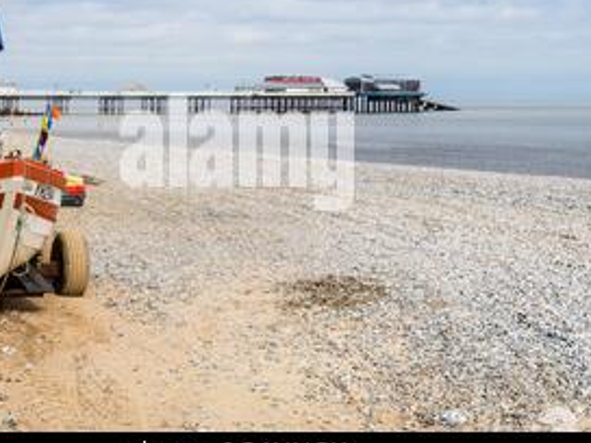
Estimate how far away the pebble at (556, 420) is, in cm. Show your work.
Edge pixels: (537, 418), (579, 418)
Physical span ≈ 37.0 cm
Span in the image = 579 - 537 = 42 px
Focal length ≈ 940 px
Distance = focal length × physical span / span in the image = 940 × 37.0 / 42 = 828.1 cm
